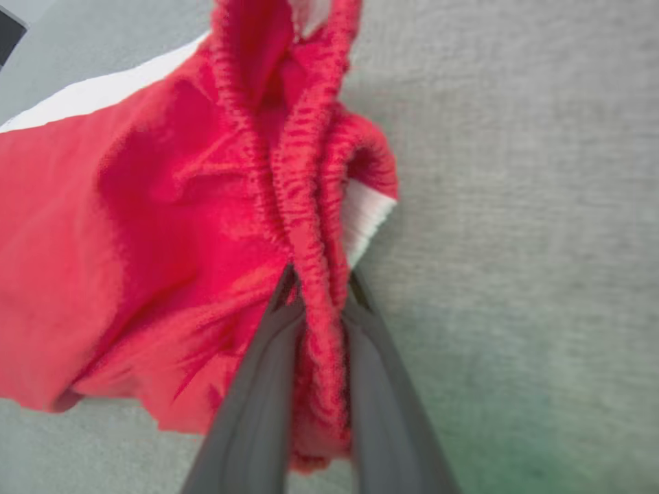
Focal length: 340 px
The vector from the surface at (86,458) to the surface at (472,264) has a length of 18 cm.
Comparing the surface at (438,257) and the surface at (86,458), the more distant object is the surface at (86,458).
Seen from the camera, the surface at (74,431) lies further off than the surface at (472,264) by about 6 cm.
